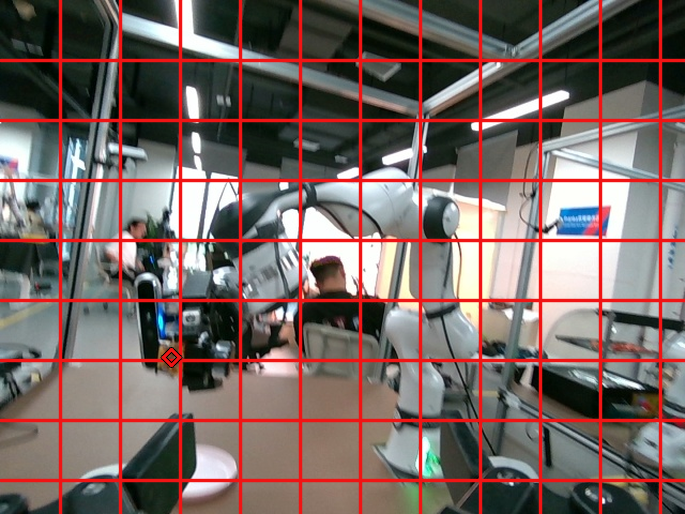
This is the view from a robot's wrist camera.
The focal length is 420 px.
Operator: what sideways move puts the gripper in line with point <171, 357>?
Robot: 8.4 in to the left
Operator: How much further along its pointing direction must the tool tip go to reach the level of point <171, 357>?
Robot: 14.2 in
